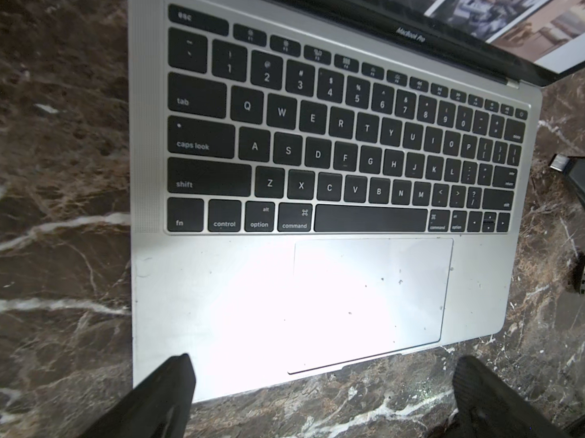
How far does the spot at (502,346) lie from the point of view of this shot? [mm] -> approximately 264 mm
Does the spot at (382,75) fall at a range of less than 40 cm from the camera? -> yes
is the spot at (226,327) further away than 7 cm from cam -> yes
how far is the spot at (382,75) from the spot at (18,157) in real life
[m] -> approximately 0.188 m
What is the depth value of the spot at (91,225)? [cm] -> approximately 14.2 cm
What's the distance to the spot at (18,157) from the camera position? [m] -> approximately 0.131 m
